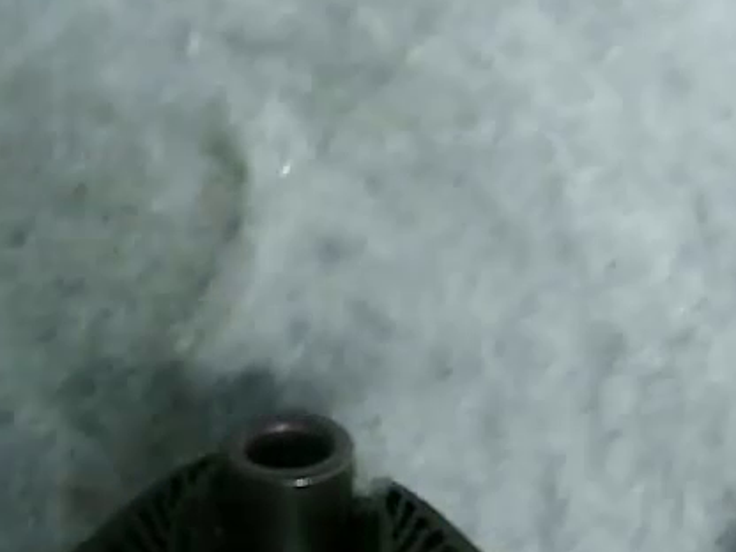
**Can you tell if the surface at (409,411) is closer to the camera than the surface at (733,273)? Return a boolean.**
true

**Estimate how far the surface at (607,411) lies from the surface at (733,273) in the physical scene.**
about 0.067 m

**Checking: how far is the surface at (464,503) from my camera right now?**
about 0.173 m

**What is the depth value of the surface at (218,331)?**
about 0.174 m

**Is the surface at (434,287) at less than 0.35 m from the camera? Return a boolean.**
true

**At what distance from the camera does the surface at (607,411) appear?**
about 0.195 m

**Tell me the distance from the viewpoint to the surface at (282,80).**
about 0.214 m

